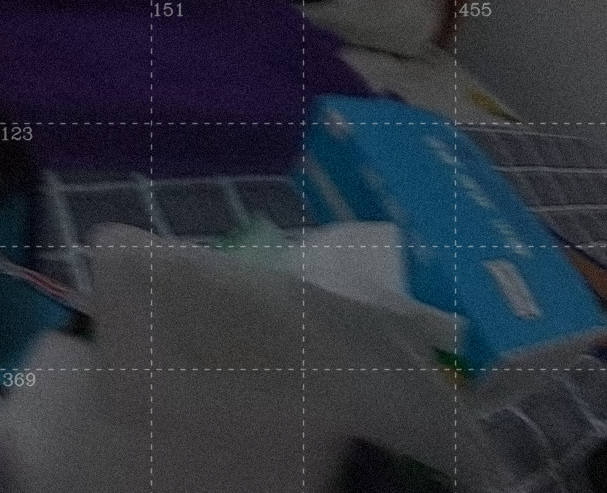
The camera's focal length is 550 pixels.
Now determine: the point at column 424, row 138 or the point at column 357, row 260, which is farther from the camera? The point at column 424, row 138
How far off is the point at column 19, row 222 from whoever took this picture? ~8.2 in
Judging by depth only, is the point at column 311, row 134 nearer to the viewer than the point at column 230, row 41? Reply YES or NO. YES
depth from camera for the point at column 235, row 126 ~10.4 in
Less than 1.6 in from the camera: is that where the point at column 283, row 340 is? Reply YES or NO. NO
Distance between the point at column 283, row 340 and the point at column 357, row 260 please ~4.8 in
